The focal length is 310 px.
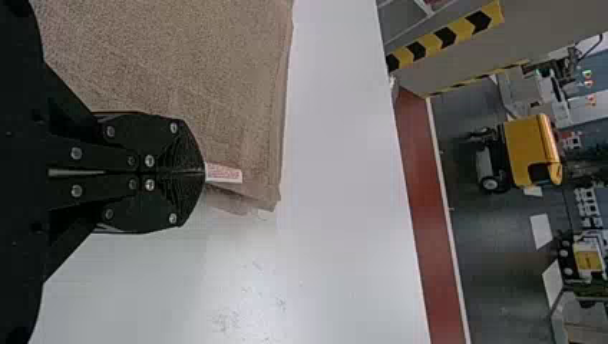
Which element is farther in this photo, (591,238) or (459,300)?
(591,238)

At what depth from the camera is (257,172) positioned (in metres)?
0.263

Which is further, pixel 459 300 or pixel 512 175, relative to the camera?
pixel 512 175

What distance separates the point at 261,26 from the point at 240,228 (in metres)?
0.189

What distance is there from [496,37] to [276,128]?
2.174 m

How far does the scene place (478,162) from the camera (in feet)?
12.648

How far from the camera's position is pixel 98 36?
198 mm

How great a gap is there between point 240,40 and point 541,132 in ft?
12.721

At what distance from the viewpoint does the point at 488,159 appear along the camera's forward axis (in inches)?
163.03

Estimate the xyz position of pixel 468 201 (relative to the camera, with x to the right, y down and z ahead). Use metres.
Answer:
(1.694, 0.327, 3.291)

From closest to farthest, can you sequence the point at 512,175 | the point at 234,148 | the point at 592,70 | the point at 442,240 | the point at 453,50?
1. the point at 234,148
2. the point at 453,50
3. the point at 442,240
4. the point at 512,175
5. the point at 592,70

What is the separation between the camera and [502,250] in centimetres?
384.3

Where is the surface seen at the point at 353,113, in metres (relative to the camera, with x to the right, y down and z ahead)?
(0.059, -0.074, 0.407)

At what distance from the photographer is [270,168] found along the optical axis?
0.274 metres

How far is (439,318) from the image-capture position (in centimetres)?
230.6

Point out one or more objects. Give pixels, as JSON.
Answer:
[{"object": "small white label", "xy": [224, 174]}]

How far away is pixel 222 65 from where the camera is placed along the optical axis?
25.9 centimetres

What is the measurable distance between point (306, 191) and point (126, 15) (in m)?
0.205
